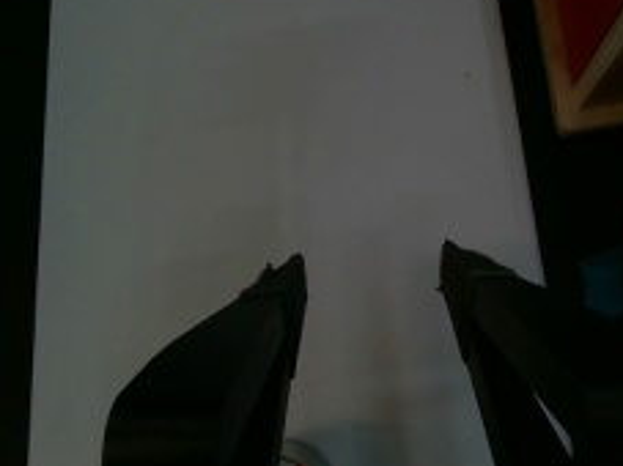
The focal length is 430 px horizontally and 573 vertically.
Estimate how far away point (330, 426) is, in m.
0.202
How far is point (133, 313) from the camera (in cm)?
22.3
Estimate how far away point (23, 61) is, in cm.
26.3
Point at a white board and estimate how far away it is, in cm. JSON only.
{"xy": [344, 102], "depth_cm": 23.4}
